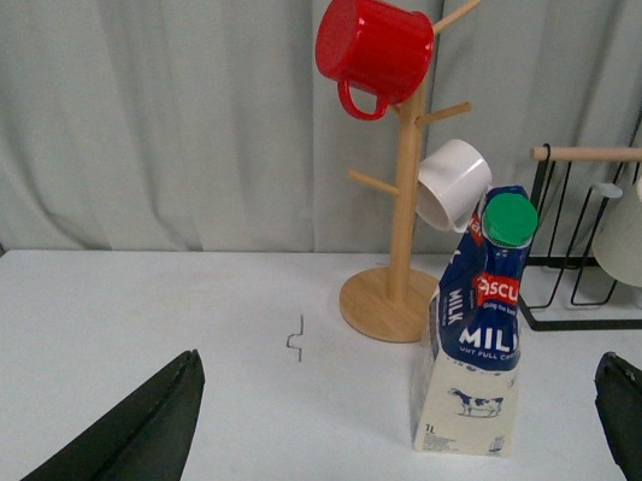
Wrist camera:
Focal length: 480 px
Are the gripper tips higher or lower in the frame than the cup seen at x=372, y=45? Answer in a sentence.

The gripper tips are lower in the frame.

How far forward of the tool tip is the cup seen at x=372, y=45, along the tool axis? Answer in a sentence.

The approach depth from the fingertips to the cup seen at x=372, y=45 is about 29.4 centimeters.

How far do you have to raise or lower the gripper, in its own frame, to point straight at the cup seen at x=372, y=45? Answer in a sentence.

To line the gripper up with the cup seen at x=372, y=45 in its own frame, it must move 2.8 centimeters up.

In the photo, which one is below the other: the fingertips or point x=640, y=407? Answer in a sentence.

In the photo, point x=640, y=407 is below the fingertips.

